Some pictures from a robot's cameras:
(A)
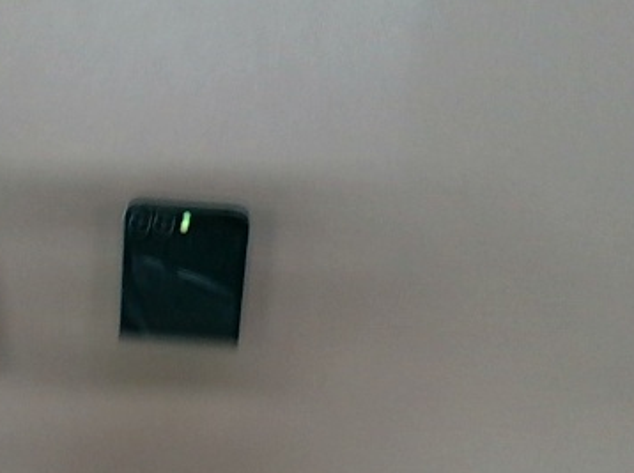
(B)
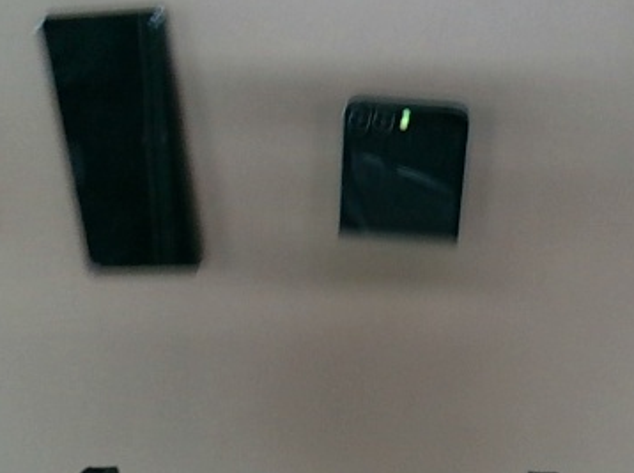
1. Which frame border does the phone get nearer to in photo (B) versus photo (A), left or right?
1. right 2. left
1
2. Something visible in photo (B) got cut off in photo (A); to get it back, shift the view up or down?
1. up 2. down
2
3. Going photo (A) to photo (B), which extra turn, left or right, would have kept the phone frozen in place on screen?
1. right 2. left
1
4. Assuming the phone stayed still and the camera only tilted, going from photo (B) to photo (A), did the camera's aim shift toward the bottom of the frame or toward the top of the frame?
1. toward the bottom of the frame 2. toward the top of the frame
2
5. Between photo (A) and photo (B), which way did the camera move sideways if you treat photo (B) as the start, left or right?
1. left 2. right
2
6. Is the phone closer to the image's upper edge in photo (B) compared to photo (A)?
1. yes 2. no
1
